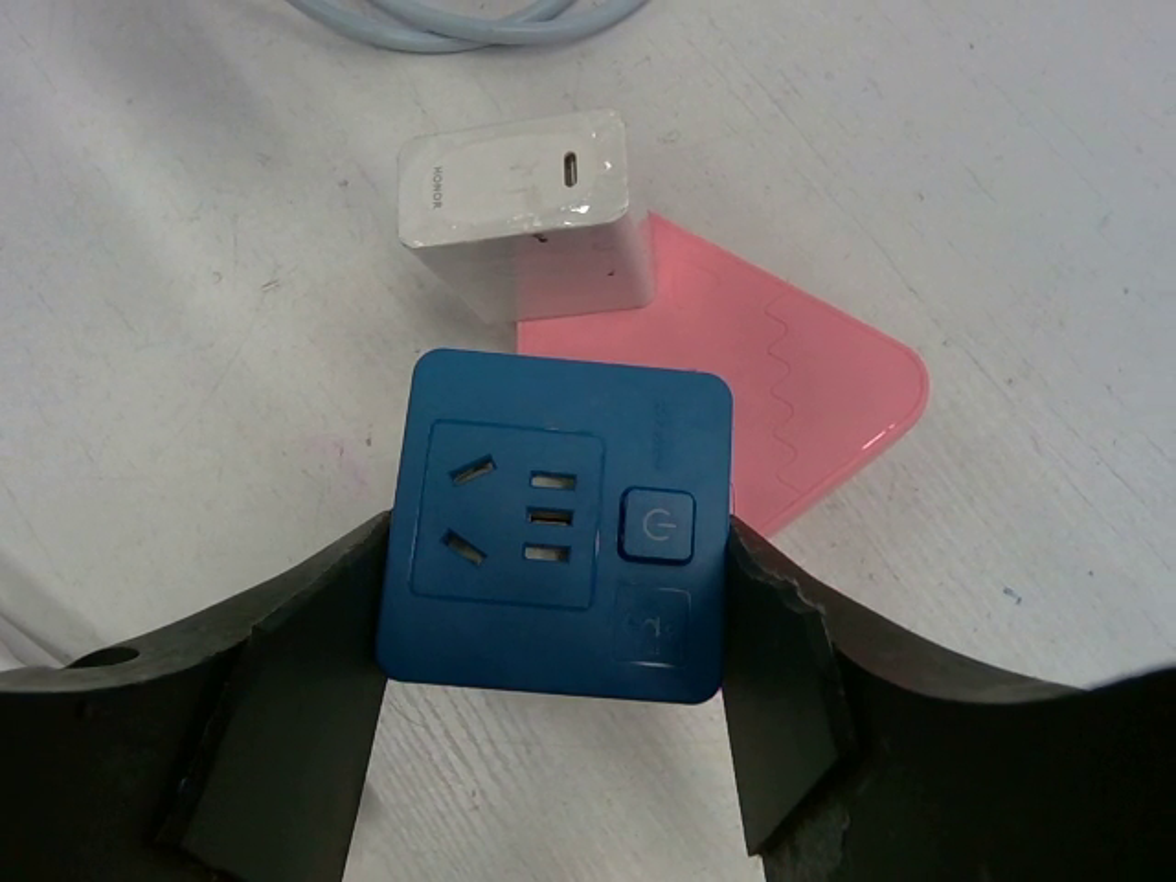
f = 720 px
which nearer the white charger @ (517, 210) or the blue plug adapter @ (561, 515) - the blue plug adapter
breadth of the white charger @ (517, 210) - 5.4 centimeters
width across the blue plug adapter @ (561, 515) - 5.7 centimeters
